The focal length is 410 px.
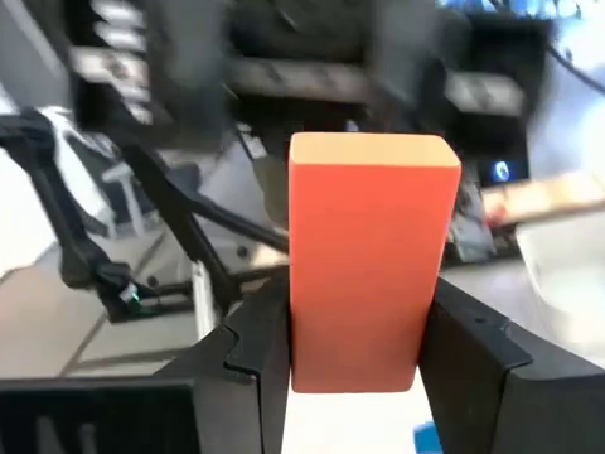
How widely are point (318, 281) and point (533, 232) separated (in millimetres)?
492

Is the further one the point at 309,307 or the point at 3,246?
the point at 3,246

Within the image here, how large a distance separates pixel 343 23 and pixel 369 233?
10.7cm

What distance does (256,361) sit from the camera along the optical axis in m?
0.06

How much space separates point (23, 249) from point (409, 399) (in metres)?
4.23

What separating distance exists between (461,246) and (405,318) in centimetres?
54.5

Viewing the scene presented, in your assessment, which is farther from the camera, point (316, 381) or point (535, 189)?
point (535, 189)

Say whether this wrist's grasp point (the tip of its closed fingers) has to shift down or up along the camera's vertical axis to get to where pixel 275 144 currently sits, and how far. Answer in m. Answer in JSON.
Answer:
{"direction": "up", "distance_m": 0.053}

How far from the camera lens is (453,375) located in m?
0.08

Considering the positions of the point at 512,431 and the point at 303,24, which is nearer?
the point at 512,431

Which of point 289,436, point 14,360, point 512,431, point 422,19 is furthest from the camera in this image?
point 14,360

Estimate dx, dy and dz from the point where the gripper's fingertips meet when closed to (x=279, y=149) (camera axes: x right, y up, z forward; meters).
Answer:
(-0.025, 0.051, 0.067)

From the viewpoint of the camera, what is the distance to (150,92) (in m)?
0.14

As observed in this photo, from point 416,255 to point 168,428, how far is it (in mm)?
54

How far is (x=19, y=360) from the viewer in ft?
8.34

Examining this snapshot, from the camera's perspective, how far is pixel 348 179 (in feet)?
0.20

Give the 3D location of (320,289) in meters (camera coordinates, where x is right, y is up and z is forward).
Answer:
(0.004, -0.012, 0.080)

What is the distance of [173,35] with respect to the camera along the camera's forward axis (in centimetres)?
12.7

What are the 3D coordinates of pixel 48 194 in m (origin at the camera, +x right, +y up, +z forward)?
(-0.432, 0.055, 0.715)

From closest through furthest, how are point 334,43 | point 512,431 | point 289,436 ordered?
point 512,431
point 334,43
point 289,436

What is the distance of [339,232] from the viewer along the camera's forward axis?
0.07 m

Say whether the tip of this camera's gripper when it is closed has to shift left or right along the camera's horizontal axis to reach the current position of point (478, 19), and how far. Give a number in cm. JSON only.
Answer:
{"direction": "right", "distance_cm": 4.8}

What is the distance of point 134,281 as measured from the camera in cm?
83.1

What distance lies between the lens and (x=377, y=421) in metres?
0.46

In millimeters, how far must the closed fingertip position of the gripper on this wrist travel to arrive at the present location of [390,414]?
405

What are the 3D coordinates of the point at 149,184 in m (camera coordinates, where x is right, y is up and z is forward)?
(-0.221, 0.061, 0.606)

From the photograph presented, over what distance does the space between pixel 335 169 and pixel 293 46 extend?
4.25 inches
